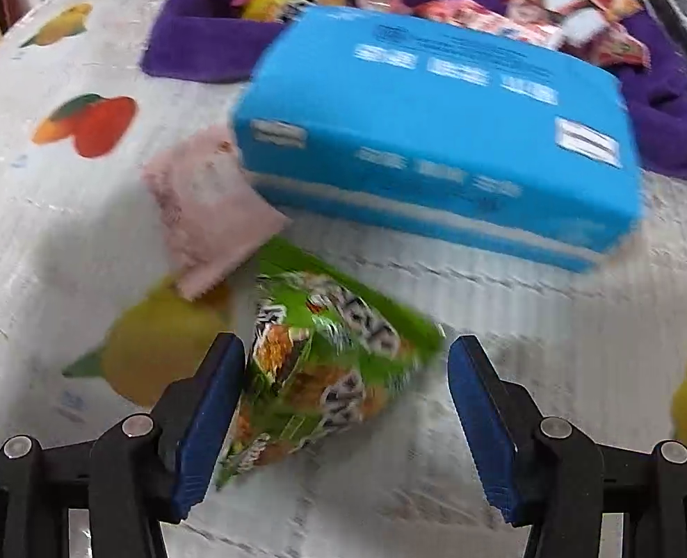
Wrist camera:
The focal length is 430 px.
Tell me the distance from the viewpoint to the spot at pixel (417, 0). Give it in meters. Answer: Maybe 0.268 meters.
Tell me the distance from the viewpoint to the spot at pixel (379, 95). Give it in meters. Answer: Maybe 0.140 meters.
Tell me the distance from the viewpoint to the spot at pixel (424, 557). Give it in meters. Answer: Maybe 0.123 meters.
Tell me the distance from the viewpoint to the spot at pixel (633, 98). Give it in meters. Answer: Maybe 0.212 meters.
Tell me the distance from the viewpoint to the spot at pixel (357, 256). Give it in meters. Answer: Maybe 0.178 meters.
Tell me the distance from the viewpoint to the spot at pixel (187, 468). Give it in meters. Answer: Maybe 0.069 meters.
